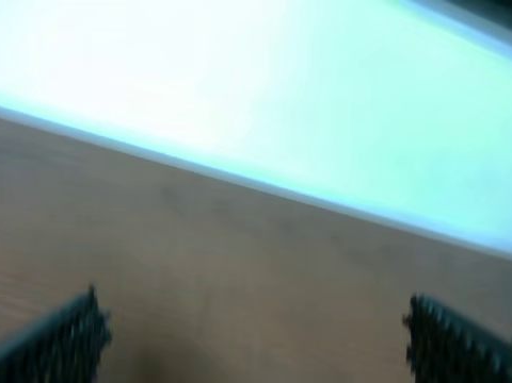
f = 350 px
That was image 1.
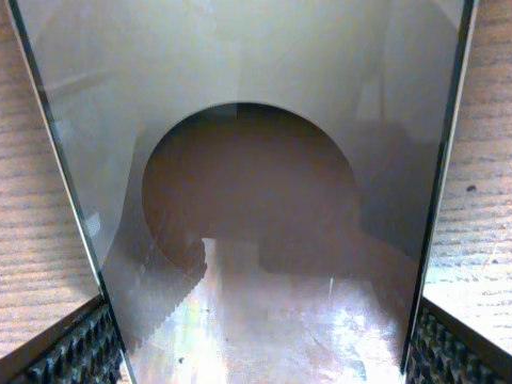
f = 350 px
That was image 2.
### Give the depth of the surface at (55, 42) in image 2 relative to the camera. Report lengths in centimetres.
6.3 centimetres

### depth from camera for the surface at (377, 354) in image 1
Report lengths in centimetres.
42.4 centimetres

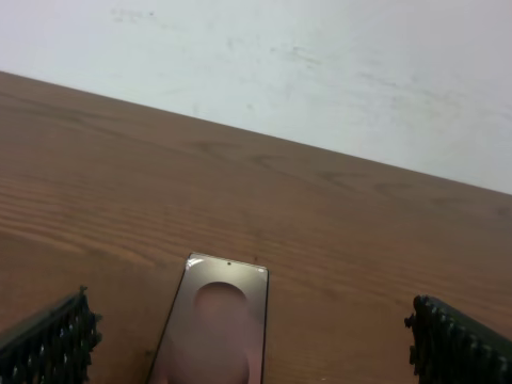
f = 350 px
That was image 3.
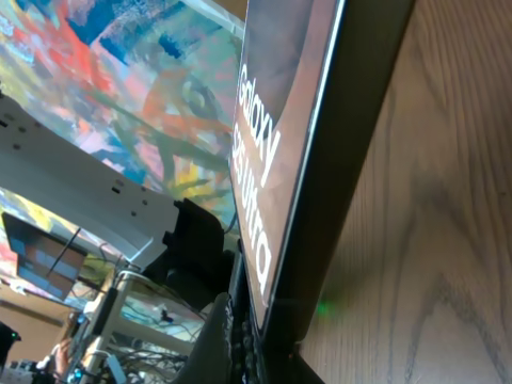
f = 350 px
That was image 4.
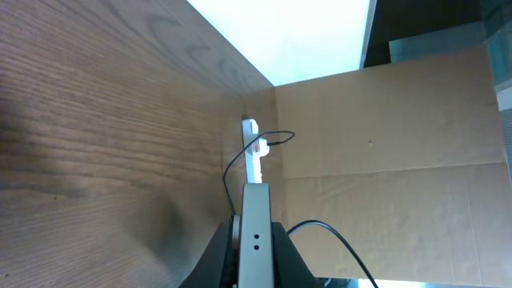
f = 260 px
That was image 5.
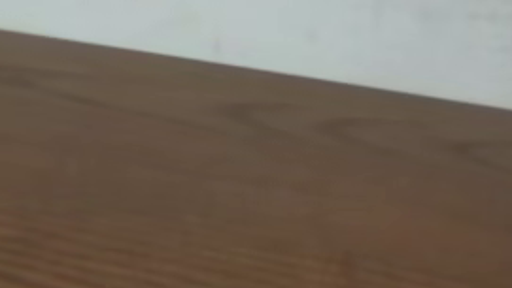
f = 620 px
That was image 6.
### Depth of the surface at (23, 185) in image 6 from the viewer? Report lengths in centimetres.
40.1 centimetres

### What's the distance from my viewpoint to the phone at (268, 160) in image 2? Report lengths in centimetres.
6.8 centimetres

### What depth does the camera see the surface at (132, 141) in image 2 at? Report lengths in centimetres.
6.9 centimetres

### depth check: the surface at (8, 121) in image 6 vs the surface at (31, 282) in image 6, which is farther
the surface at (8, 121) in image 6

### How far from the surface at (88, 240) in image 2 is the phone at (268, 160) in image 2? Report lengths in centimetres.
4.4 centimetres

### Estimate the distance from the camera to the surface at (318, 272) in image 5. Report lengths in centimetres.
102.5 centimetres

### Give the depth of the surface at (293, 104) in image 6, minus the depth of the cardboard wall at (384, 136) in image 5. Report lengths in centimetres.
-40.4 centimetres

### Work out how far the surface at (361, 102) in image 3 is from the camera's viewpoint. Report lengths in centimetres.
58.9 centimetres

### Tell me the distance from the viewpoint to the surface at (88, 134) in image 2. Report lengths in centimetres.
7.0 centimetres

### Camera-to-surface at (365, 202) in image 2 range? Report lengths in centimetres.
7.0 centimetres

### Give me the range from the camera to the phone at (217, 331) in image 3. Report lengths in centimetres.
27.2 centimetres

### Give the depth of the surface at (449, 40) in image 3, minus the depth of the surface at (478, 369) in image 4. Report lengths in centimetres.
31.9 centimetres

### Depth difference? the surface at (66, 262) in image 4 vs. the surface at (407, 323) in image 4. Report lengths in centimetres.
150.2 centimetres

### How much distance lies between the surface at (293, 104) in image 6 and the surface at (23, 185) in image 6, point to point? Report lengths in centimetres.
25.9 centimetres

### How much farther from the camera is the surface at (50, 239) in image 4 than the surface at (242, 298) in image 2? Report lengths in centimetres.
152.5 centimetres

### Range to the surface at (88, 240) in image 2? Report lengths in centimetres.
7.8 centimetres

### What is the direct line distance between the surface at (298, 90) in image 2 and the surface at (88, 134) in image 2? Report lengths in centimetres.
4.2 centimetres

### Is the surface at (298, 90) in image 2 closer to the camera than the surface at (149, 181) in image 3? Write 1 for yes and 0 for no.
1

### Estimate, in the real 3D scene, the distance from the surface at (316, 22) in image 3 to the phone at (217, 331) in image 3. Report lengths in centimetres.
46.1 centimetres

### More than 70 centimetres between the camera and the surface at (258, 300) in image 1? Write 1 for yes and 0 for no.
0

